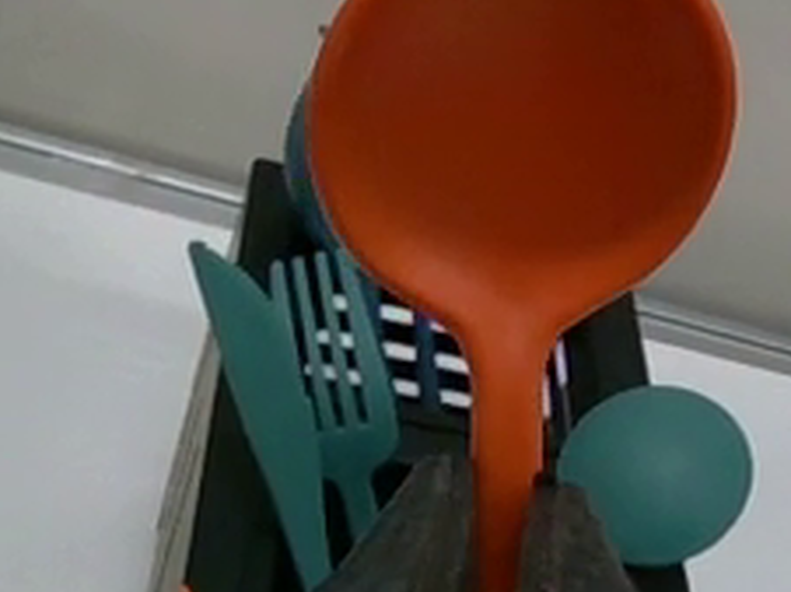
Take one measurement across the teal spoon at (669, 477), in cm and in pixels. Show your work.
Real size ≈ 3.9 cm
Edge pixels: (610, 398), (717, 541)
Size in pixels = √((717 - 610)² + (541 - 398)²) = 179 px
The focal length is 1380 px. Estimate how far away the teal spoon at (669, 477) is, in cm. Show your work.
Depth = focal length · real size / size in pixels = 1380 · 3.9 / 179 = 30.1 cm
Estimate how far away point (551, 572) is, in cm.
11.2
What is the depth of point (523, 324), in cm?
14.0
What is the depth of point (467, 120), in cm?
13.5
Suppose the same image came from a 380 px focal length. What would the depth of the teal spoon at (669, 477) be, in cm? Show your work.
Depth = focal length · real size / size in pixels = 380 · 3.9 / 179 = 8.3 cm
